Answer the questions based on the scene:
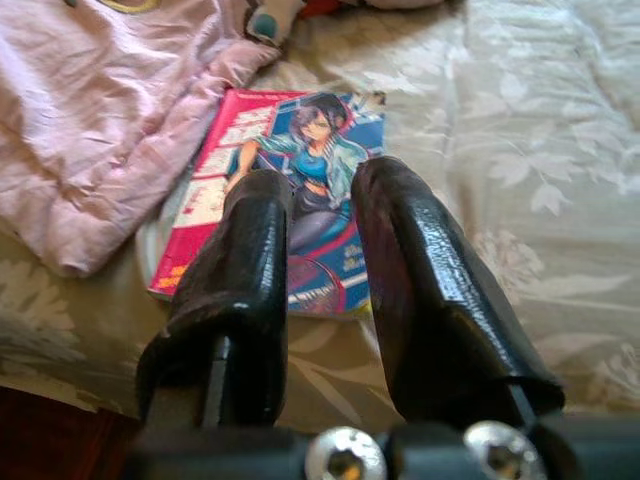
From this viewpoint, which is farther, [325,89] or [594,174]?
[325,89]

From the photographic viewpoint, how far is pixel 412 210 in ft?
0.24

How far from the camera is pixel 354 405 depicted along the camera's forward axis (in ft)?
0.86

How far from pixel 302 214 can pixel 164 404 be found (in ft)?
0.73

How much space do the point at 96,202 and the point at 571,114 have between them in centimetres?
39.9

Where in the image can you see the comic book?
(291,201)

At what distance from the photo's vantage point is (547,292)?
10.13 inches

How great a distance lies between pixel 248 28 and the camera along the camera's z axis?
40.1 centimetres

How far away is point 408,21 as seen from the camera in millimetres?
443

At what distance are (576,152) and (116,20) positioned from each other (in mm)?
429

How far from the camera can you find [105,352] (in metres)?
0.30

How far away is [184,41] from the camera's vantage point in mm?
377

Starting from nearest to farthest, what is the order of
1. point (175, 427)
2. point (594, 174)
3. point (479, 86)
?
point (175, 427) → point (594, 174) → point (479, 86)

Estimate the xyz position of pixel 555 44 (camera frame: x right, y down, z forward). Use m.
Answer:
(0.252, -0.203, 0.414)

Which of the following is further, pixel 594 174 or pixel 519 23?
pixel 519 23

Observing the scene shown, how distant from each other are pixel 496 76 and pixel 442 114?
8.3 cm

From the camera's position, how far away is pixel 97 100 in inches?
13.28

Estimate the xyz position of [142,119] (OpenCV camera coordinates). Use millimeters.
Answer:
(-144, -97, 328)
